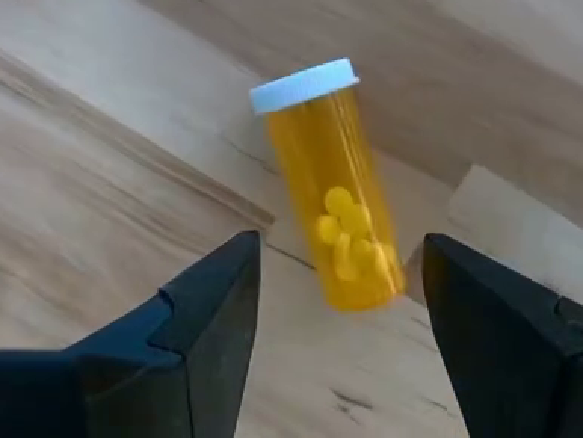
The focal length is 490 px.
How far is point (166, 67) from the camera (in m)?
0.142
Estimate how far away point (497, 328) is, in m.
0.073
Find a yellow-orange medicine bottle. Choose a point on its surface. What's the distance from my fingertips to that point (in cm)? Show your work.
Where the fingertips would meet: at (350, 255), depth ≈ 11.0 cm
Yellow-orange medicine bottle: at (304, 103), depth ≈ 12.3 cm
Forward = object depth - fingertip depth = 12.3 - 11.0 = 1.3 cm
Right of the fingertips ≈ -1.0 cm
Down from the fingertips ≈ -3.6 cm
Total distance = √(forward² + right² + down²) = √(1.3² + (-1.0)² + (-3.6)²) = 4.0 cm
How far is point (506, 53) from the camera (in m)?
0.141
